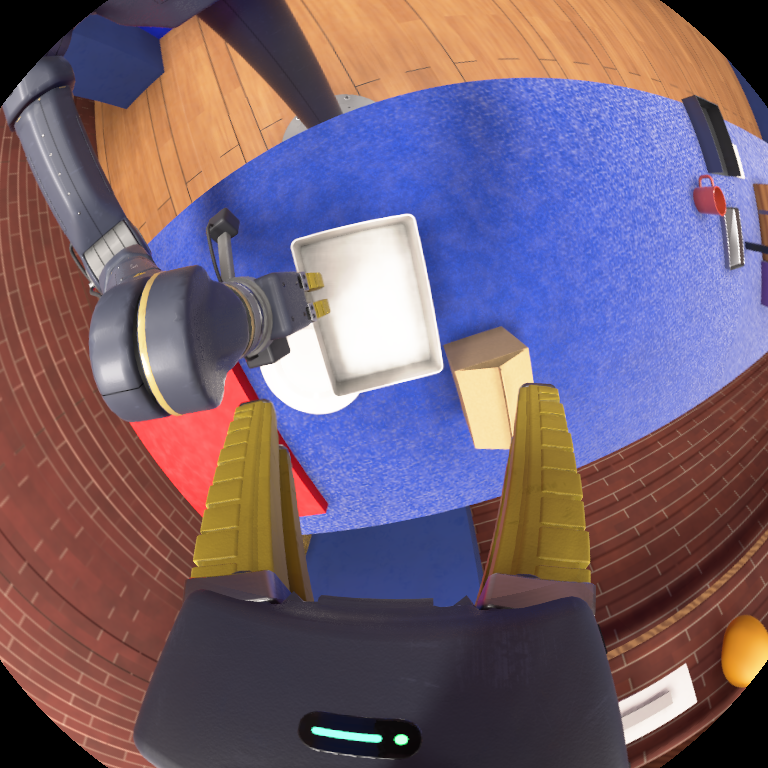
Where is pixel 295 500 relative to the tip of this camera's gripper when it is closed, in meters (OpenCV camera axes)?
(-0.049, 0.033, -0.020)

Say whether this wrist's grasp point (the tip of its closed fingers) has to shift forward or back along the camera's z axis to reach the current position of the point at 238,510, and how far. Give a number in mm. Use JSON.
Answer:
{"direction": "back", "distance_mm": 74}

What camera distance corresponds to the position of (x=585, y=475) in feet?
5.146

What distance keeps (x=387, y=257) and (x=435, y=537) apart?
3.437 feet

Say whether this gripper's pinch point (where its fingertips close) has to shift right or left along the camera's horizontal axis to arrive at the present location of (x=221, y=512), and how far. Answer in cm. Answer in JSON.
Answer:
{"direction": "left", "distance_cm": 5.4}

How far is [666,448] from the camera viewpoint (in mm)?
1314

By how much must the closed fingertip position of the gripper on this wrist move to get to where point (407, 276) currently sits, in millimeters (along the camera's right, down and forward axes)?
(28, -180, 252)

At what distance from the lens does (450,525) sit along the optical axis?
1.051 metres

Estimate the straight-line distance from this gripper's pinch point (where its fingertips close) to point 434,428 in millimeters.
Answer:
581

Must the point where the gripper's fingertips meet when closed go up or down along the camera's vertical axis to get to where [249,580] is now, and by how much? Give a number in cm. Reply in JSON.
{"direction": "down", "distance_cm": 2.2}

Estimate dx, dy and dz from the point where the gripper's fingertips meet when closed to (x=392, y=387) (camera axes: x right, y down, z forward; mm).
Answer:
(14, -14, 518)

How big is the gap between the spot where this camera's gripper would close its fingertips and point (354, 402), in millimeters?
547

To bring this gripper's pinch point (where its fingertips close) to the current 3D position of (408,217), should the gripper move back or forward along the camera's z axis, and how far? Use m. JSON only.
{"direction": "forward", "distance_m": 0.177}

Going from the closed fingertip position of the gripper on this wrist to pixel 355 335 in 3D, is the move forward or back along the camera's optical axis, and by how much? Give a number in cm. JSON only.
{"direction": "forward", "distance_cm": 27.5}

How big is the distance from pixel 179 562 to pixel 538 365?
1977mm

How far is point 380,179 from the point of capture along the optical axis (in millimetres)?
466

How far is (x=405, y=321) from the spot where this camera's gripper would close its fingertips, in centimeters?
30.1

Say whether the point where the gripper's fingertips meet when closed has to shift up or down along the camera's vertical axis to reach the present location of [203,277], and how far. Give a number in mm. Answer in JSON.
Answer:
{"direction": "up", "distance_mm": 86}

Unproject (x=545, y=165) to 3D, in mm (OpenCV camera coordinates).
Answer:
(346, -469, 414)

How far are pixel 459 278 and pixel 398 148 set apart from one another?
30.5cm
